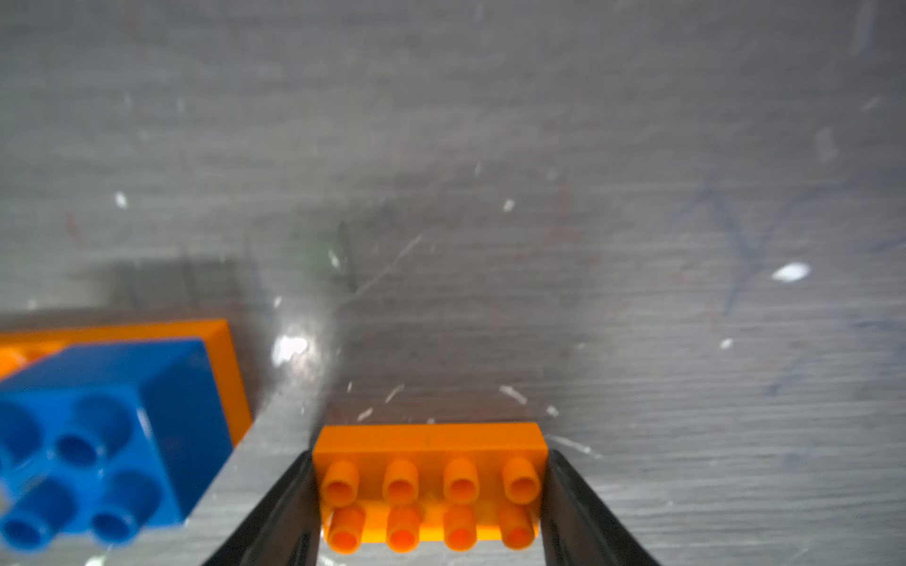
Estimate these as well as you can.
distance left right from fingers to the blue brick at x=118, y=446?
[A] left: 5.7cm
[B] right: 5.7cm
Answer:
[A] left: 5.7cm
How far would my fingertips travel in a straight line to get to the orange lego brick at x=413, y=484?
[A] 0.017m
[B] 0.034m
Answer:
[A] 0.017m
